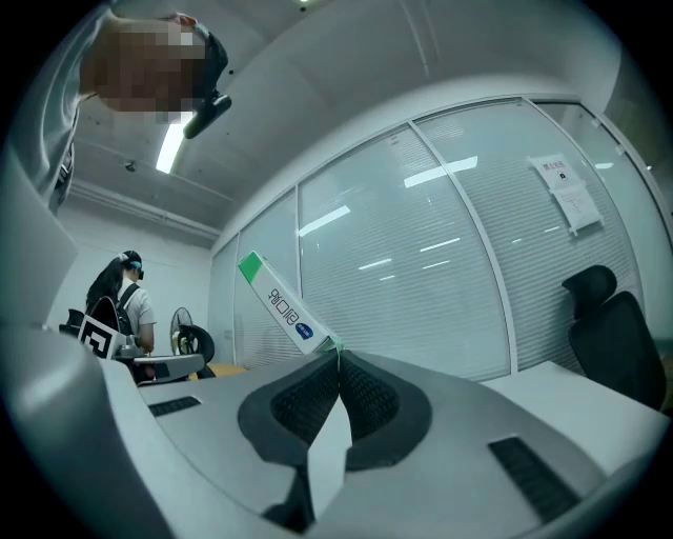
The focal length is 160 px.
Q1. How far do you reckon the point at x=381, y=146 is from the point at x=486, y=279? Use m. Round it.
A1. approx 1.20 m

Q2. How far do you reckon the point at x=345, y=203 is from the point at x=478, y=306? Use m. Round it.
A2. approx 1.04 m

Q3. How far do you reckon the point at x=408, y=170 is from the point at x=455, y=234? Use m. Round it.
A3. approx 0.55 m

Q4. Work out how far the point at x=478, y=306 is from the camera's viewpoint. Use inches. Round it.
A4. It's roughly 23 in from the lens.

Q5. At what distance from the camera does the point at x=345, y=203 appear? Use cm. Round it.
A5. Its depth is about 113 cm.

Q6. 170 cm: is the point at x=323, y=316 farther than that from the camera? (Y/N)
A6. N.

